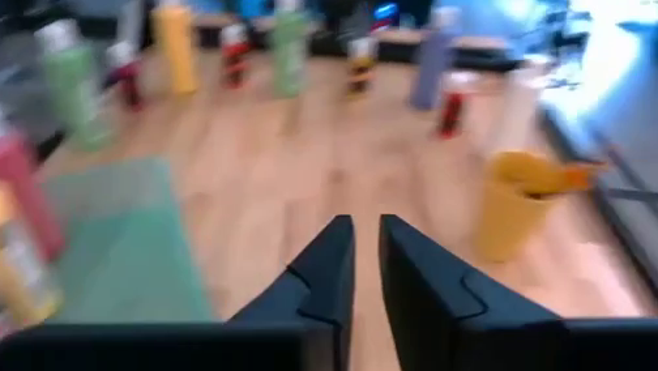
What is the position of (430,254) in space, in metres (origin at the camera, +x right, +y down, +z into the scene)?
(0.019, 0.013, 0.082)

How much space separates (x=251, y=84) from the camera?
0.737 m

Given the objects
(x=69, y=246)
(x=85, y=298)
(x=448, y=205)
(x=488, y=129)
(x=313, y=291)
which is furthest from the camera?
(x=488, y=129)

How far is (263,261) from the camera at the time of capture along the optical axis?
0.456m

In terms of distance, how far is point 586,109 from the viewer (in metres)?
2.457

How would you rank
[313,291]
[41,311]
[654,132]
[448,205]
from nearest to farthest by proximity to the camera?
[313,291]
[41,311]
[448,205]
[654,132]

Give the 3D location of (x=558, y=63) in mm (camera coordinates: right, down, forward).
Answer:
(1357, -722, 2456)

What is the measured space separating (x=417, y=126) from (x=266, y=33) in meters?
0.367

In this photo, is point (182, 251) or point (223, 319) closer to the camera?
point (223, 319)

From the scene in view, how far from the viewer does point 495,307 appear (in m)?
0.062

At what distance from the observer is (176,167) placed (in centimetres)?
55.7

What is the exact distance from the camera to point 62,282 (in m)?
0.419

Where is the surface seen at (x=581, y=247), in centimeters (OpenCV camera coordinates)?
(30.1, 7.4, 50.3)

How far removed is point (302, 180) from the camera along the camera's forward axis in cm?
55.8

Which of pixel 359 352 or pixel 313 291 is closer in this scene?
pixel 313 291

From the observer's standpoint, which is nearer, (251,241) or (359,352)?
(359,352)

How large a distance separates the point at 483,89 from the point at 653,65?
313.6cm

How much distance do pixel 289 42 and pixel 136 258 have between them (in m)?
0.381

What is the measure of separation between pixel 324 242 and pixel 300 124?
579 mm

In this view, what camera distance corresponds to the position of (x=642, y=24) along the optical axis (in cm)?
346.9

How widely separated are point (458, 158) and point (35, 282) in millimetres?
521

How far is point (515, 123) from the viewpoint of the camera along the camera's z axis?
0.558m

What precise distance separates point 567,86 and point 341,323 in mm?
2981
